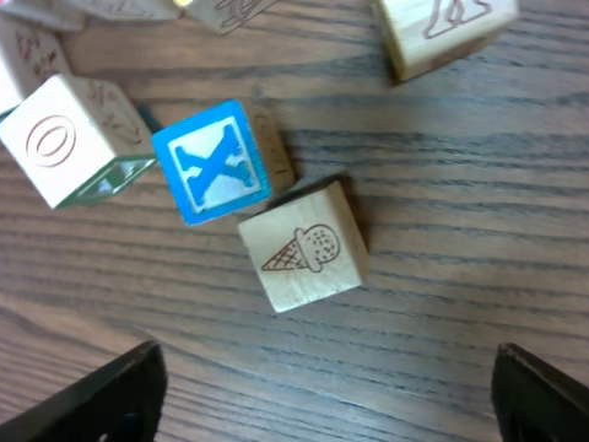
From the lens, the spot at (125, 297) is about 169 mm away.
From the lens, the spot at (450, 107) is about 128 mm away.
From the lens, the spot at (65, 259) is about 172 mm away.
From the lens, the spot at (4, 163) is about 170 mm away.
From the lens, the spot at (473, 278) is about 136 mm away.
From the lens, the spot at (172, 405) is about 174 mm away.
